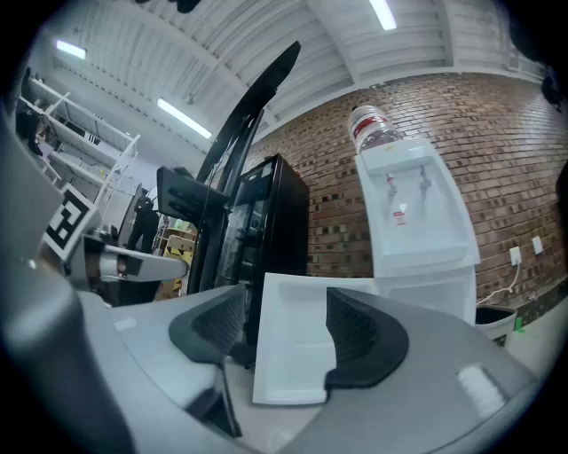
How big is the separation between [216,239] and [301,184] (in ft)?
2.131

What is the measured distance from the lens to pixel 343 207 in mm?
802

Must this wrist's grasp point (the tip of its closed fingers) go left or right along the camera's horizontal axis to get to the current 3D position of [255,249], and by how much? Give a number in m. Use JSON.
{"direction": "left", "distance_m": 0.111}

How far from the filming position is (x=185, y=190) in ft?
1.243

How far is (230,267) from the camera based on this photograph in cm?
59.1

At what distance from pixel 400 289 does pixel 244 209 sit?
2.317 ft

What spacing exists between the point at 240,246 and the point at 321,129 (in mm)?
1385

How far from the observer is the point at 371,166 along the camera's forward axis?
384 millimetres

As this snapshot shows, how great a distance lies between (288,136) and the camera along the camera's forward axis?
1.510m

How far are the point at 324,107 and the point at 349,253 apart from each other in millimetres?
1751

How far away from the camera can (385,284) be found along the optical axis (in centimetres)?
26.3

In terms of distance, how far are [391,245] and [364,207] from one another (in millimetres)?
485

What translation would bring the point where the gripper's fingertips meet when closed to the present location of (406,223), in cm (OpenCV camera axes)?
(34.8, -5.2, 19.0)

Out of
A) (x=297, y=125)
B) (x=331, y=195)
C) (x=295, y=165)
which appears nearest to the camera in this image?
(x=331, y=195)

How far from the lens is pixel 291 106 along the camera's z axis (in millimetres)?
1798

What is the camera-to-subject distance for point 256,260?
1.650 ft

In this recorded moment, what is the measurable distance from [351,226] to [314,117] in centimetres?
145.9

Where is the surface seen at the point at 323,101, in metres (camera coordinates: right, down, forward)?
(0.530, -1.659, 1.404)

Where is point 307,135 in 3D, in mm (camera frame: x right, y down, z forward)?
(253, -970, 1301)

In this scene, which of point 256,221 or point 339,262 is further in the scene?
point 339,262

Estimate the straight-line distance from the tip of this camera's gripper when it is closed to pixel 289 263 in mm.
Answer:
557

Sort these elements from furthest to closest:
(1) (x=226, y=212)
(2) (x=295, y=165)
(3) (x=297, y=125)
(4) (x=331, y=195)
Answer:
(3) (x=297, y=125) > (2) (x=295, y=165) > (4) (x=331, y=195) > (1) (x=226, y=212)

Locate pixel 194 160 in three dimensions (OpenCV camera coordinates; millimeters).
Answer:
(-2212, -1575, 2771)

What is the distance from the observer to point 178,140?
2.363 meters

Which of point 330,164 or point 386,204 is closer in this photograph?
point 386,204

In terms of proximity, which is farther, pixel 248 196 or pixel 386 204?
pixel 248 196

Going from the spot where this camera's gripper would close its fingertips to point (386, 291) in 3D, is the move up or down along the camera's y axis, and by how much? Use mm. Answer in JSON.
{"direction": "down", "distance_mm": 109}
